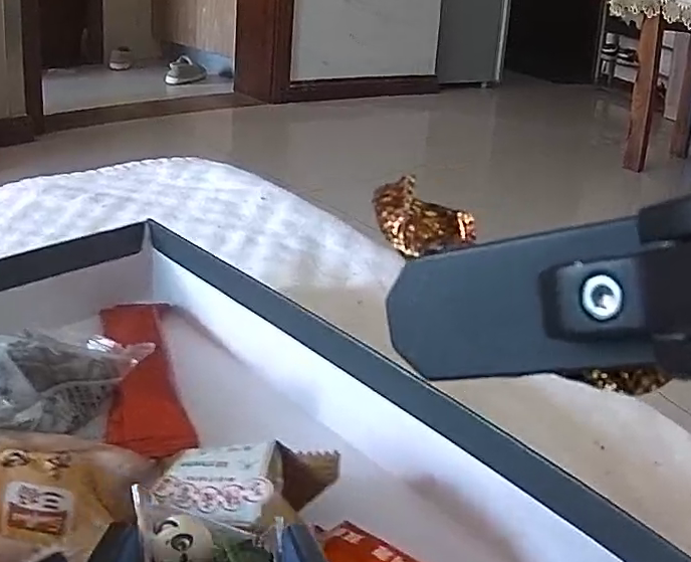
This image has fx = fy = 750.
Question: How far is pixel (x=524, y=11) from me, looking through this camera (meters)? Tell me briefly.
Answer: Pixel (x=524, y=11) appears at a camera distance of 4.298 m.

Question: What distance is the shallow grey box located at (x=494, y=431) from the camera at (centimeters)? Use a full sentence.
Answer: The camera is separated from the shallow grey box located at (x=494, y=431) by 22.6 cm.

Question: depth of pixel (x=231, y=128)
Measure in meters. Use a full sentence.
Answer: From where the picture was taken, pixel (x=231, y=128) is about 2.437 m away.

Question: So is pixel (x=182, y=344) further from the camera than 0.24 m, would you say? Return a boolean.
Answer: True

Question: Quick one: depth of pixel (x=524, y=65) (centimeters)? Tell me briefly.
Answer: Looking through the camera, pixel (x=524, y=65) is about 432.8 cm away.

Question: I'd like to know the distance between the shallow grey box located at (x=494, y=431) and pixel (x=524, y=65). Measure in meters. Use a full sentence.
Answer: From the shallow grey box located at (x=494, y=431) to pixel (x=524, y=65) it is 4.446 m.

